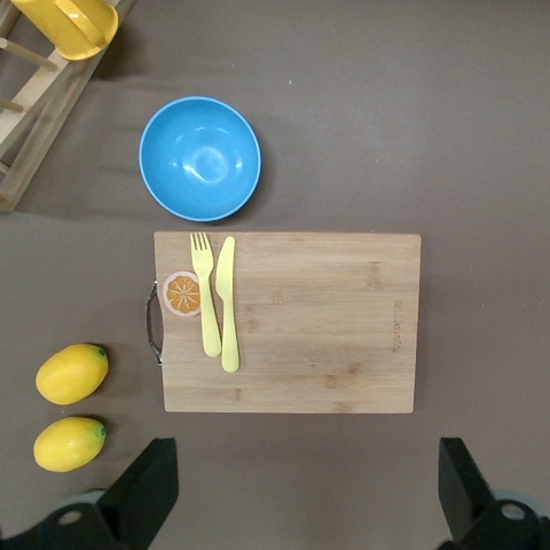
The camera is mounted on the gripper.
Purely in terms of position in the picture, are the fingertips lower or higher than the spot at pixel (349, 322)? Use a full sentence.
The fingertips are lower in the picture.
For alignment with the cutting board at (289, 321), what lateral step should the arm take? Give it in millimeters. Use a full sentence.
The TCP must translate sideways to align with the cutting board, by 51 mm left.
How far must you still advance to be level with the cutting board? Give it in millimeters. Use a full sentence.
To be level with the cutting board, the gripper must still advance 400 mm.
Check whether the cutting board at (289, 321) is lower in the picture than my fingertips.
No.
